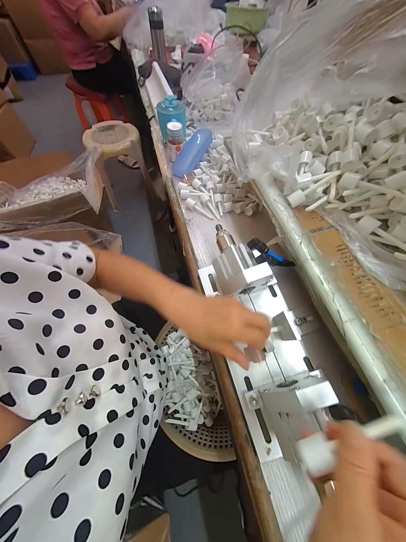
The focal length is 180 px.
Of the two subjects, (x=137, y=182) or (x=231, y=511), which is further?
(x=137, y=182)

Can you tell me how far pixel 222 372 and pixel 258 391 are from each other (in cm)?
5.7

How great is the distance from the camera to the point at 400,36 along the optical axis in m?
0.183

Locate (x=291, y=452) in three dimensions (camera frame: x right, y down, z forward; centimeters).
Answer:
(9.7, 19.8, 19.7)

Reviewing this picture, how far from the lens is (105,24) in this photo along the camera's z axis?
1.232m

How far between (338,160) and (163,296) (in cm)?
32.7

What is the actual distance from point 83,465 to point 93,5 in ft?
7.288

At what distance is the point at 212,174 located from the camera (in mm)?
470

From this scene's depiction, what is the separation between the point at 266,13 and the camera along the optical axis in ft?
3.926

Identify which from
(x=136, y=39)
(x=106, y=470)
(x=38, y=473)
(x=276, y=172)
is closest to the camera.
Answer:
(x=38, y=473)

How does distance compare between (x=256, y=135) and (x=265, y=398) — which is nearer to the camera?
(x=265, y=398)

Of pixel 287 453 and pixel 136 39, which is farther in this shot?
pixel 136 39

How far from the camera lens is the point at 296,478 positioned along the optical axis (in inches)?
9.02

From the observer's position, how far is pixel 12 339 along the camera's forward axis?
0.129 meters

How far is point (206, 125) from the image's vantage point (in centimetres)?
49.7

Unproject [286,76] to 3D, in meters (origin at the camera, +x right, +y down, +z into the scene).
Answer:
(0.147, -0.341, 0.316)

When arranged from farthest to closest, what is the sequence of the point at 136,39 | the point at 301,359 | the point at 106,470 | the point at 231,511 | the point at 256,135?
1. the point at 136,39
2. the point at 231,511
3. the point at 256,135
4. the point at 301,359
5. the point at 106,470

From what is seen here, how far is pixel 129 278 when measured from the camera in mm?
273

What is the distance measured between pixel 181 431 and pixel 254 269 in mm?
408

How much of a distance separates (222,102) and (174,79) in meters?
0.590

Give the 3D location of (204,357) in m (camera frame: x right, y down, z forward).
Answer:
(0.005, 0.226, 0.470)

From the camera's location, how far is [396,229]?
24.5 cm

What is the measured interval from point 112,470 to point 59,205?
3.237 feet
